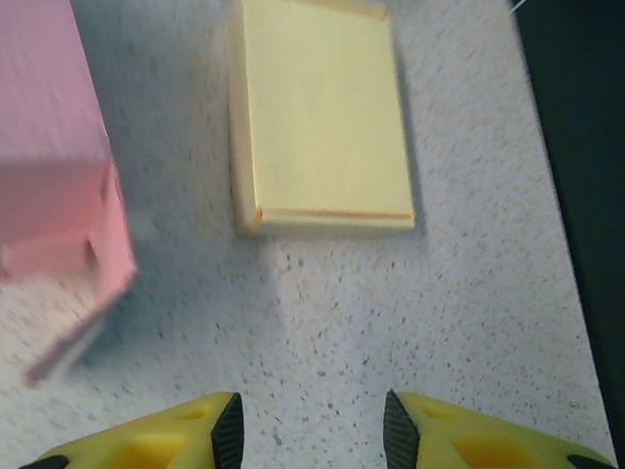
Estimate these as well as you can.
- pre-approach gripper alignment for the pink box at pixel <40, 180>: Left 9.4 cm / up 3.4 cm
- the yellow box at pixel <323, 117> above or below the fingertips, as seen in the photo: Above
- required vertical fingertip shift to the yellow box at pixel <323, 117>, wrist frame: Up 3.8 cm
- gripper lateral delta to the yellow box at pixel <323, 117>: Right 0.7 cm
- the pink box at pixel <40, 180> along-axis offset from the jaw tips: 7.1 cm
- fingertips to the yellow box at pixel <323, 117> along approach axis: 19.2 cm
